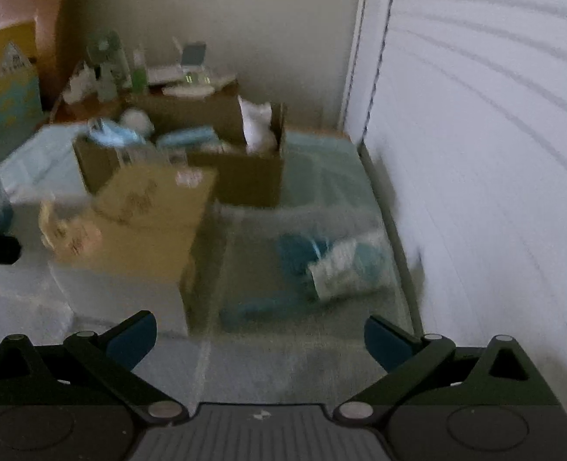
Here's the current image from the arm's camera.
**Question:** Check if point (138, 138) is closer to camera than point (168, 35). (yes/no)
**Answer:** Yes

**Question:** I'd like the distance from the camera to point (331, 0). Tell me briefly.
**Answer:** Point (331, 0) sits about 76.6 cm away.

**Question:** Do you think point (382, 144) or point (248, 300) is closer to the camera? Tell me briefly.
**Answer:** That would be point (248, 300).

